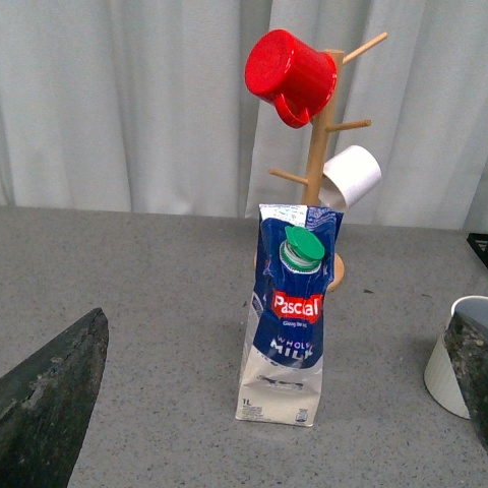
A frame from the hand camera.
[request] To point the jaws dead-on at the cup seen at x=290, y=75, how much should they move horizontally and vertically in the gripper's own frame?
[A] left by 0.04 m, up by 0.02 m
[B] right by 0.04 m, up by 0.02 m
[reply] B
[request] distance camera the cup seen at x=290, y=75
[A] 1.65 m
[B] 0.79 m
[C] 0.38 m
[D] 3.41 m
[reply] C
